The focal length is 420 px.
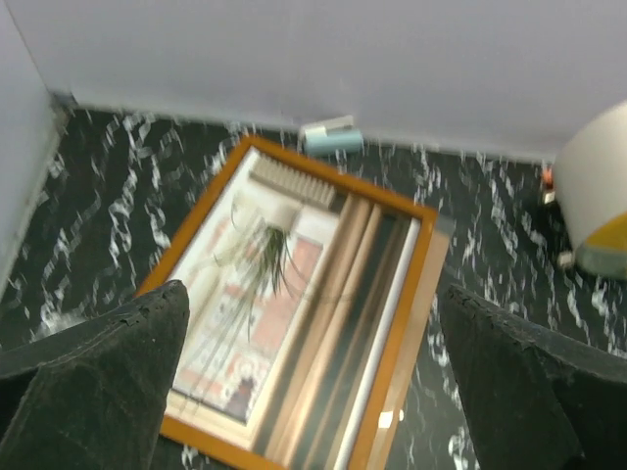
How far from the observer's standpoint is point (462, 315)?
126mm

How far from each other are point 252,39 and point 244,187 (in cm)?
21.5

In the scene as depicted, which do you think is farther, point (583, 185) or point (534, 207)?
point (534, 207)

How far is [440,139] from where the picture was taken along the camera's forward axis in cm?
77.4

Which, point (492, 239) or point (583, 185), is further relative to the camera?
point (492, 239)

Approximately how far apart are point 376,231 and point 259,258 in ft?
0.616

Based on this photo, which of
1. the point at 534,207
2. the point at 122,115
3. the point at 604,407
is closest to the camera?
the point at 604,407

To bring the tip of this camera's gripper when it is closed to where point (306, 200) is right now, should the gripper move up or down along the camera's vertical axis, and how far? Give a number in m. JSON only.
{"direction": "up", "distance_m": 0.073}

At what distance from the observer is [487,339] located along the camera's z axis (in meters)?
0.108

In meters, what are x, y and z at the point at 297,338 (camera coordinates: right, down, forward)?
(-0.021, 0.135, 0.553)

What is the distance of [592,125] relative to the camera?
0.621 meters

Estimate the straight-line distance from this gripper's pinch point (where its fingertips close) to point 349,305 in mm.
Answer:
449

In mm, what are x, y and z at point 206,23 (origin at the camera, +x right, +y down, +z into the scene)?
(-150, -297, 596)

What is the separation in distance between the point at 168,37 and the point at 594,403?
68.0cm

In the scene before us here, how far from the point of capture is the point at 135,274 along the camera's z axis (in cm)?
56.2

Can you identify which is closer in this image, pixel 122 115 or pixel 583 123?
pixel 122 115

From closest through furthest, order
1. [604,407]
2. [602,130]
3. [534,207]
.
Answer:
[604,407] → [602,130] → [534,207]

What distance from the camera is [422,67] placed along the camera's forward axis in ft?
2.148

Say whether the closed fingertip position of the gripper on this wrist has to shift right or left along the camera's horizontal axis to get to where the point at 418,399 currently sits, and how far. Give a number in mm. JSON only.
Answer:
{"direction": "right", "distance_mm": 137}

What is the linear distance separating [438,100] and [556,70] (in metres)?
0.185

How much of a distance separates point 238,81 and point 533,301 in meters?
0.581

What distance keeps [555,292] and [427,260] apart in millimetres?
219

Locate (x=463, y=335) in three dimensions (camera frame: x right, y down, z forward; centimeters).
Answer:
(4.5, 3.0, 12.5)

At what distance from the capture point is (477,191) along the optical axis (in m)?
0.745

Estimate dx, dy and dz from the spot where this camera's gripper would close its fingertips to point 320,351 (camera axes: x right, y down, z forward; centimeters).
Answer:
(1.0, 13.2, 40.0)

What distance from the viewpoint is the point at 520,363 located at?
9.0cm

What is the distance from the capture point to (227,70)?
2.165 feet
